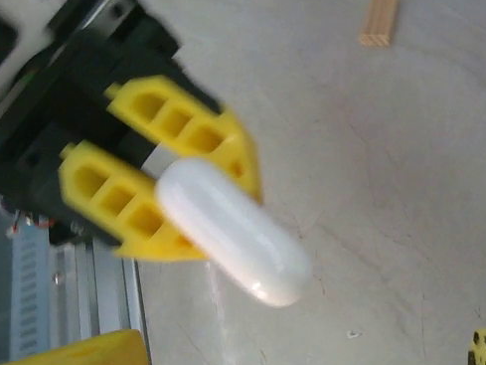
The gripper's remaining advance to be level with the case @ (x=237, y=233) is 3.0 cm.
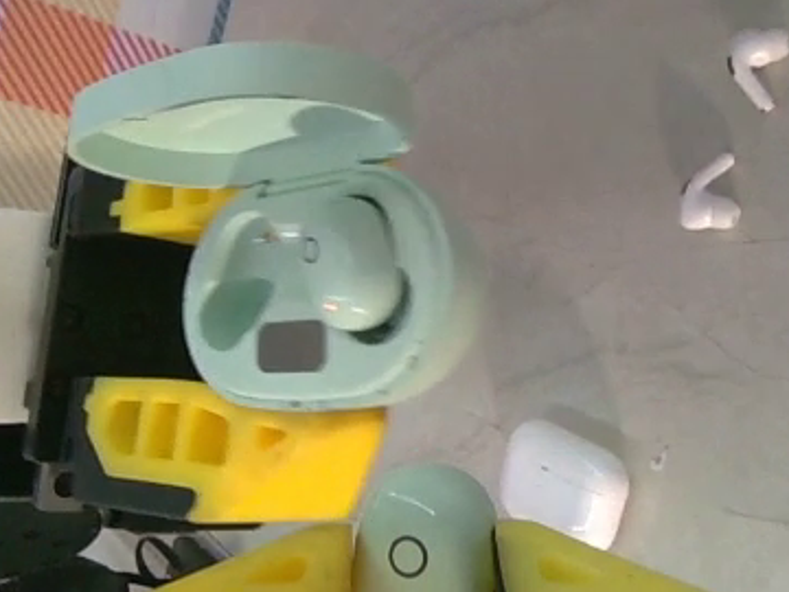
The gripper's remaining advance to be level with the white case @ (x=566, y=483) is 19.8 cm.
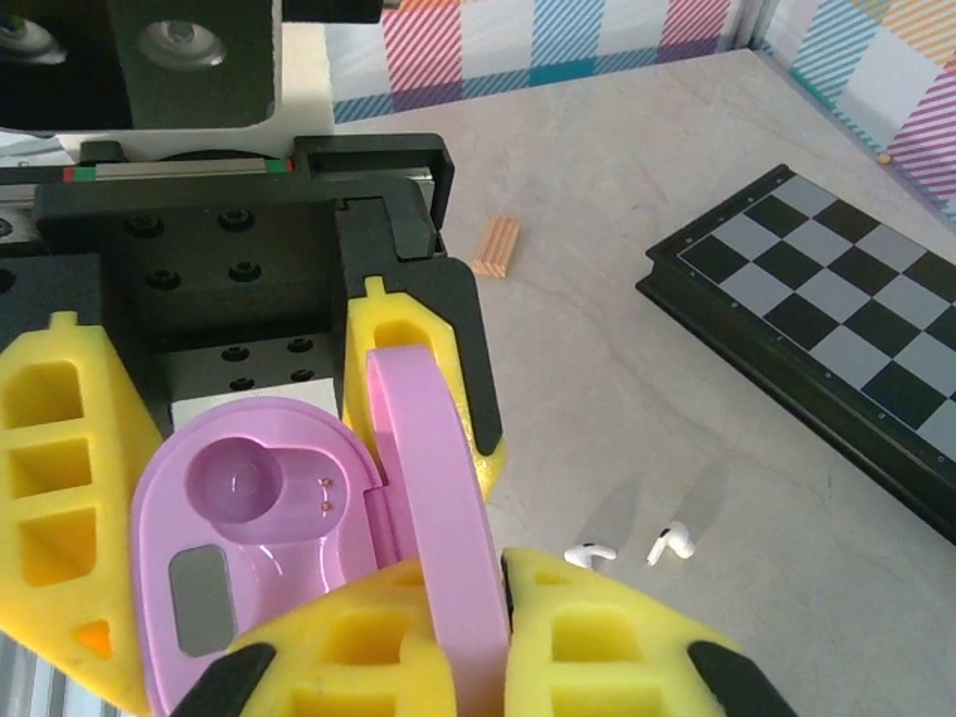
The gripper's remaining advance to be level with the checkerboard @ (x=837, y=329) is 32.0 cm.
